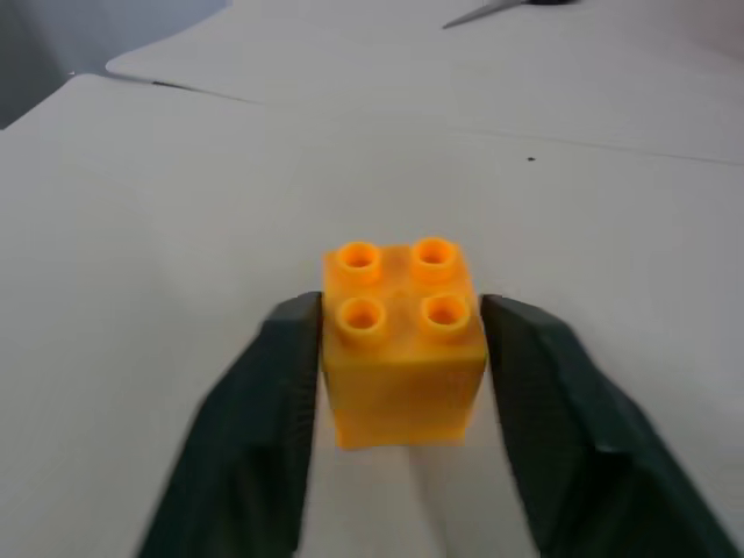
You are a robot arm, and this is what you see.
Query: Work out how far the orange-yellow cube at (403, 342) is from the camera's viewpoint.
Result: 9.0 centimeters
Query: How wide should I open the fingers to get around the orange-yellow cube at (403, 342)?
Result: 3.1 centimeters
